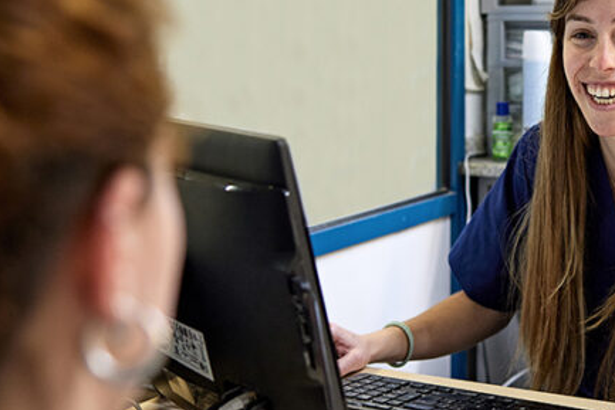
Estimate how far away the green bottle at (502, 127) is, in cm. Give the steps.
Edges: (502, 101), (502, 161)
Physical size ≈ 15.0 cm
Size in pixels = 161 - 101 = 60 px
Focal length ≈ 1230 px
Distance from the camera = focal length · physical size / size in pixels = 1230 · 15.0 / 60 = 307.5 cm
